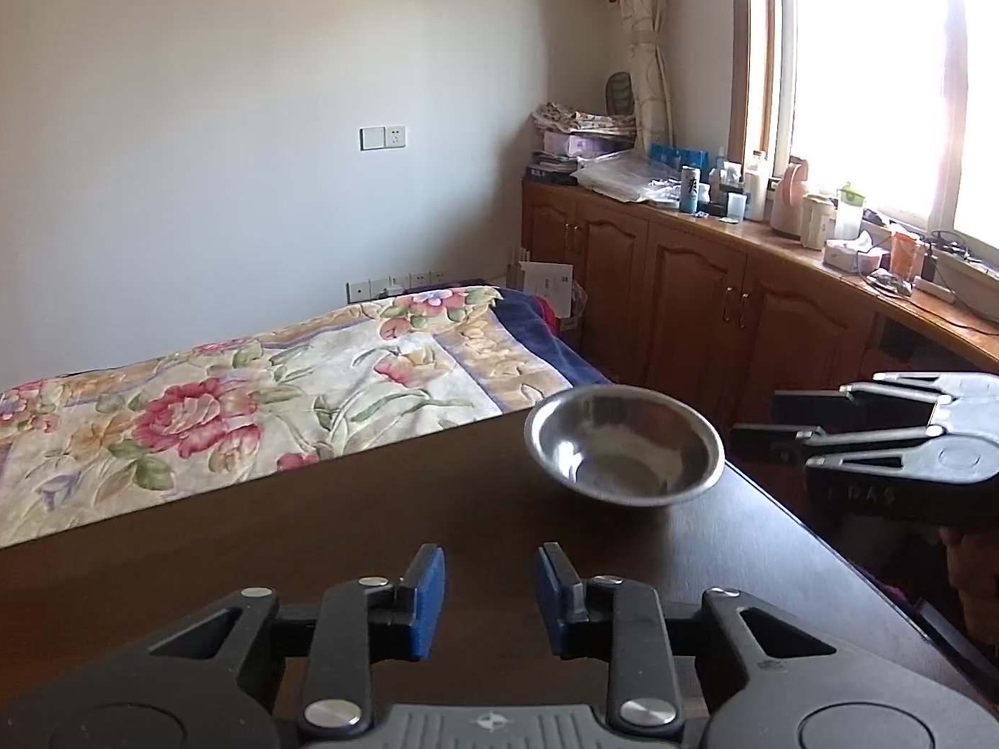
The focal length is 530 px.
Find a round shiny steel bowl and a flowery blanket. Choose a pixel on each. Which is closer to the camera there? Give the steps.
Round shiny steel bowl: at (630, 446), depth ≈ 39.3 cm
Flowery blanket: at (61, 452), depth ≈ 78.6 cm
Compare the depths: 39.3 < 78.6
Closer to the camera: round shiny steel bowl
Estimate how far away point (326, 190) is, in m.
1.77
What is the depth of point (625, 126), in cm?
179.6
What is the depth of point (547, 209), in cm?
199.7
